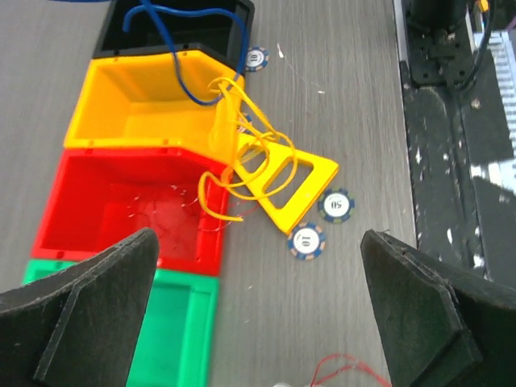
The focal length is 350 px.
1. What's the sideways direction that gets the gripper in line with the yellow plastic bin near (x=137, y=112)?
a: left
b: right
a
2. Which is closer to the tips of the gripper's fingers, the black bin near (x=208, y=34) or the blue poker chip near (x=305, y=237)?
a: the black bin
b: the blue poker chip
b
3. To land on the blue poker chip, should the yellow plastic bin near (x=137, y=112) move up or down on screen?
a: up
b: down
b
